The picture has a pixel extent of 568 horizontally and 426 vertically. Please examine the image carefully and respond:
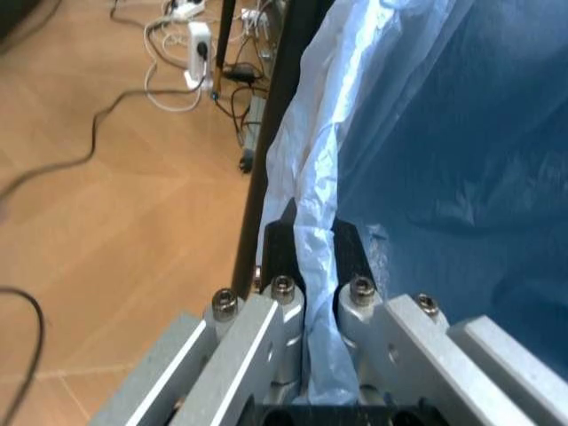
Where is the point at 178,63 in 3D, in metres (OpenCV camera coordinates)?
(-0.416, -0.449, 1.133)

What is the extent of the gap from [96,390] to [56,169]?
0.46 meters

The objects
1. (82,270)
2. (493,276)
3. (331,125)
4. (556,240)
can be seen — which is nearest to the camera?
(331,125)

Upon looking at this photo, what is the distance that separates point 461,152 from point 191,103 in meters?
0.96

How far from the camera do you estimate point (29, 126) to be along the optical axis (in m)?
0.77

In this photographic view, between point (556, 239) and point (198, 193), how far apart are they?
723mm

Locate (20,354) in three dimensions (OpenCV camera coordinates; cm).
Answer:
(-44.2, 17.6, 47.9)

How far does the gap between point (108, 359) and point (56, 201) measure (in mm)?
343

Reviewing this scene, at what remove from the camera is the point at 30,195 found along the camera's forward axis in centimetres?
65.1

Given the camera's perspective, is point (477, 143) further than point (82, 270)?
No

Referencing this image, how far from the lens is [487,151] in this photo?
0.19 metres

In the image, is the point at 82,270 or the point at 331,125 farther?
the point at 82,270

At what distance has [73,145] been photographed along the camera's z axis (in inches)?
30.17

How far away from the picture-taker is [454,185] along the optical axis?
20.7cm

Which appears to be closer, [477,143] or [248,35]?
[477,143]

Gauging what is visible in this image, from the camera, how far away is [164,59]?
1124 millimetres

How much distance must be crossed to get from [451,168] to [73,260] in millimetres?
684

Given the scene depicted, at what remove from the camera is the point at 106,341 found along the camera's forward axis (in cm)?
52.1

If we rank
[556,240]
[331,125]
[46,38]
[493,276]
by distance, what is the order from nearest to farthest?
1. [331,125]
2. [556,240]
3. [493,276]
4. [46,38]

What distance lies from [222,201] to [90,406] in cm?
43.9

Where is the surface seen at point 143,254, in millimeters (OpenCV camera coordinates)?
(-312, 66, 636)

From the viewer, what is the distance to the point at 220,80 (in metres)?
1.04

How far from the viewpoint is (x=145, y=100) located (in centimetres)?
94.9
